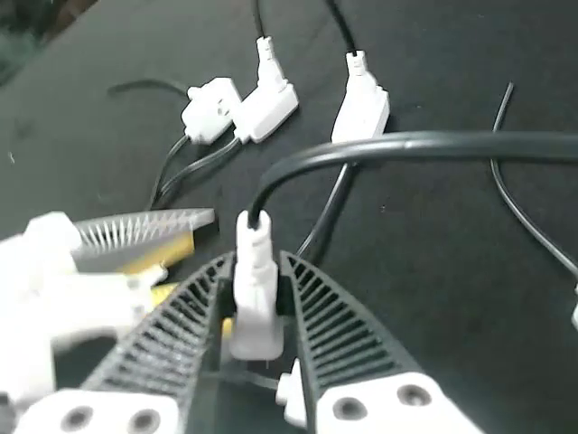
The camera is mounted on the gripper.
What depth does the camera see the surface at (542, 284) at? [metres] 0.205
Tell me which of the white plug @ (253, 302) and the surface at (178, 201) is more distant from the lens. surface at (178, 201)
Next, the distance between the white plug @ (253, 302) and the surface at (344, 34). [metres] 0.194
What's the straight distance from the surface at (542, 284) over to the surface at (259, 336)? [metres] 0.158
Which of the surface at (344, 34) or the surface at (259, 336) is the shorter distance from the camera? surface at (259, 336)
